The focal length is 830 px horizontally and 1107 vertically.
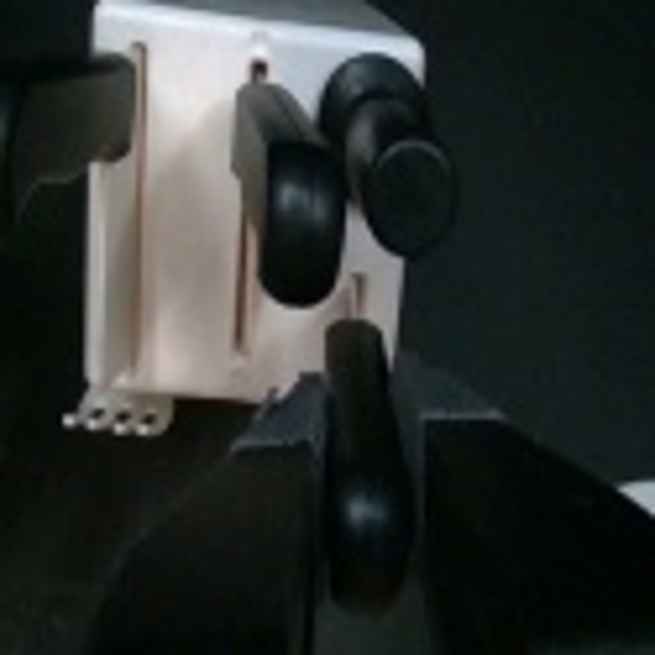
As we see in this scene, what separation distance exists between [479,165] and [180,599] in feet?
0.805

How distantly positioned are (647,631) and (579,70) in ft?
0.890

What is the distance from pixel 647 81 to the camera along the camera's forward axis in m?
0.322

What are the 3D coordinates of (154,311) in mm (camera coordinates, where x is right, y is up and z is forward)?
(-38, 3, 183)

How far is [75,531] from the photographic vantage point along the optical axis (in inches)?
10.47

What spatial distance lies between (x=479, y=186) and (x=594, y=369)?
0.213 ft

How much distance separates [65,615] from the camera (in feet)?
0.855

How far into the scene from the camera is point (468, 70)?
312 millimetres

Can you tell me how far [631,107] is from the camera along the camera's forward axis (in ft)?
1.046

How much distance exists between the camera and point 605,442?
0.967 feet

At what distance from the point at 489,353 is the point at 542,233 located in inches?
1.61

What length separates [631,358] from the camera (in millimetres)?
301

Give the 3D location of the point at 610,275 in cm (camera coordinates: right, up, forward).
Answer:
(10.5, 1.5, 30.6)

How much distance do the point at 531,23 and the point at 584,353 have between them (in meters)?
0.099

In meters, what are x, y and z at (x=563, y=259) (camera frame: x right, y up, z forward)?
(0.087, 0.019, 0.304)

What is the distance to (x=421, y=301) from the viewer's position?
29.4cm

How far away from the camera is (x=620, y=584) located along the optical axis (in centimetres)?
7.9

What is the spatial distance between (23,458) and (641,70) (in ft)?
0.831
